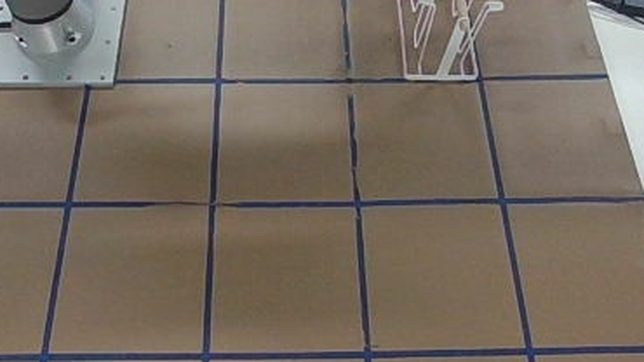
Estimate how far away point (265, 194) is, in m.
1.07
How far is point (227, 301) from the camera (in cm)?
98.4
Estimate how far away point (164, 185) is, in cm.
108.3
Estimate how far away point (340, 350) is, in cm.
94.9
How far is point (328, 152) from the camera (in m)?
1.11
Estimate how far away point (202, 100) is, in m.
1.16
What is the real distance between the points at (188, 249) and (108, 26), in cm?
46.7
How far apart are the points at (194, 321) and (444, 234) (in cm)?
41.7
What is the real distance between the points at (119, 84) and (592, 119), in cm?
85.1
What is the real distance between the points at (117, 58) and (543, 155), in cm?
78.2
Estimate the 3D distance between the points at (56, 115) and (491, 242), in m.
0.78
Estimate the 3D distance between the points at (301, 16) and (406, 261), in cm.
51.3
